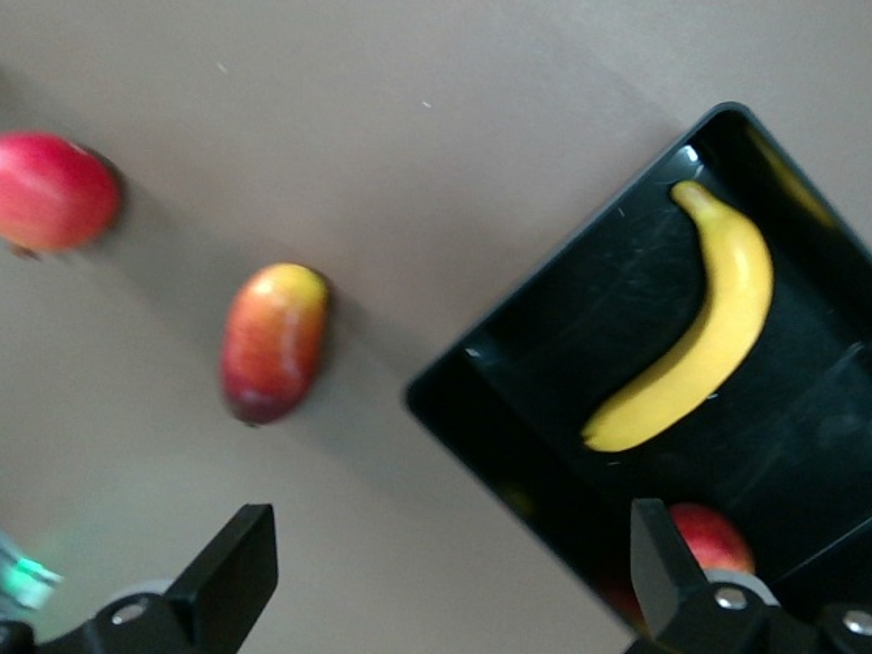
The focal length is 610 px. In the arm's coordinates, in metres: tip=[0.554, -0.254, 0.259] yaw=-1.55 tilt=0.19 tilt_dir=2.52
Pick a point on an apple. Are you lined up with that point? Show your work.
Apple: at (712, 537)
Where the gripper would land: (525, 283)
Gap right in the picture ≈ 0.128 m
Gap up in the picture ≈ -0.162 m
Picture right, in the arm's axes = (cos(yaw), sin(yaw)) = (cos(-1.55), sin(-1.55)) = (0.021, -1.000)
Picture up, in the arm's axes = (-sin(yaw), cos(yaw)) = (1.000, 0.021)
Move = gap right × picture right + gap up × picture up = 0.128 × (0.021, -1.000) + (-0.162) × (1.000, 0.021) = (-0.159, -0.131) m
New position = tip + move = (0.554, -0.254) + (-0.159, -0.131) = (0.395, -0.385) m
Length of the move = √((-0.159)² + (-0.131)²) = 0.206 m
Lined up (within 0.02 m)? 0.206 ≥ 0.02, so no
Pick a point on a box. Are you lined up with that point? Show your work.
Box: at (864, 422)
Where the gripper would land: (525, 283)
Gap right in the picture ≈ 0.237 m
Gap up in the picture ≈ -0.097 m
Picture right, in the arm's axes = (cos(yaw), sin(yaw)) = (cos(-1.55), sin(-1.55)) = (0.021, -1.000)
Picture up, in the arm's axes = (-sin(yaw), cos(yaw)) = (1.000, 0.021)
Move = gap right × picture right + gap up × picture up = 0.237 × (0.021, -1.000) + (-0.097) × (1.000, 0.021) = (-0.092, -0.239) m
New position = tip + move = (0.554, -0.254) + (-0.092, -0.239) = (0.462, -0.493) m
Length of the move = √((-0.092)² + (-0.239)²) = 0.256 m
Lined up (within 0.02 m)? 0.256 ≥ 0.02, so no
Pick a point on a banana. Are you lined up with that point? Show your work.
Banana: at (696, 324)
Where the gripper would land: (525, 283)
Gap right in the picture ≈ 0.117 m
Gap up in the picture ≈ -0.024 m
Picture right, in the arm's axes = (cos(yaw), sin(yaw)) = (cos(-1.55), sin(-1.55)) = (0.021, -1.000)
Picture up, in the arm's axes = (-sin(yaw), cos(yaw)) = (1.000, 0.021)
Move = gap right × picture right + gap up × picture up = 0.117 × (0.021, -1.000) + (-0.024) × (1.000, 0.021) = (-0.022, -0.118) m
New position = tip + move = (0.554, -0.254) + (-0.022, -0.118) = (0.532, -0.372) m
Length of the move = √((-0.022)² + (-0.118)²) = 0.120 m
Lined up (within 0.02 m)? 0.120 ≥ 0.02, so no
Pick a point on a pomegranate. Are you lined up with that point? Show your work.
Pomegranate: at (53, 190)
Where the gripper would land: (525, 283)
Gap right in the picture ≈ -0.303 m
Gap up in the picture ≈ 0.073 m
Picture right, in the arm's axes = (cos(yaw), sin(yaw)) = (cos(-1.55), sin(-1.55)) = (0.021, -1.000)
Picture up, in the arm's axes = (-sin(yaw), cos(yaw)) = (1.000, 0.021)
Move = gap right × picture right + gap up × picture up = -0.303 × (0.021, -1.000) + 0.073 × (1.000, 0.021) = (0.067, 0.305) m
New position = tip + move = (0.554, -0.254) + (0.067, 0.305) = (0.621, 0.051) m
Length of the move = √(0.067² + 0.305²) = 0.312 m
Lined up (within 0.02 m)? 0.312 ≥ 0.02, so no
